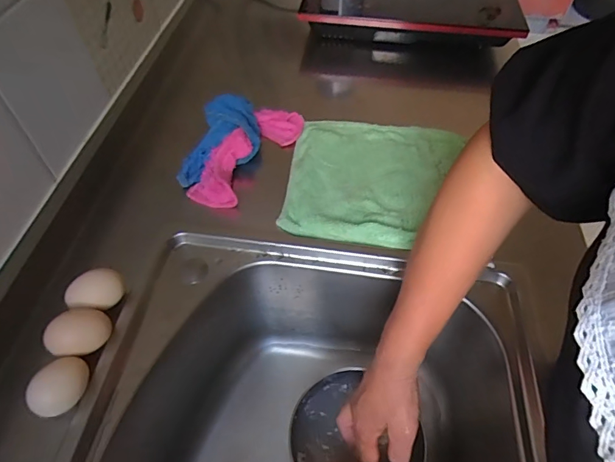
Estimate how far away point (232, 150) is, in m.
0.515
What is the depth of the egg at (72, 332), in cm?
38.5
